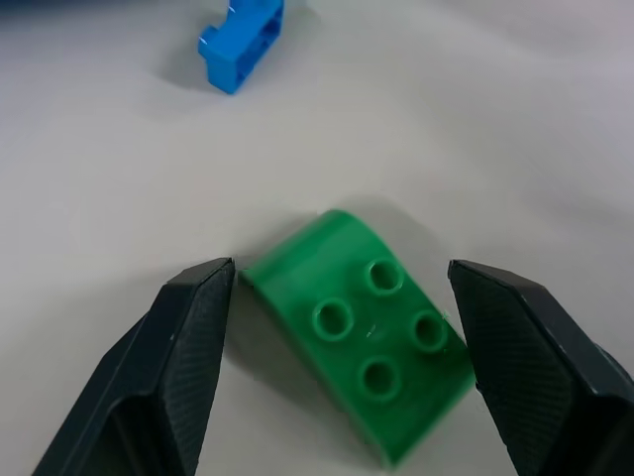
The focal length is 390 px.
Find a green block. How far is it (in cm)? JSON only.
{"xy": [381, 349], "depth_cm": 8.8}
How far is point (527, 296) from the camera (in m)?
0.072
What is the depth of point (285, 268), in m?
0.093
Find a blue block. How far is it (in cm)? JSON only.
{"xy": [232, 49], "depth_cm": 11.4}
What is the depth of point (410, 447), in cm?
8.4
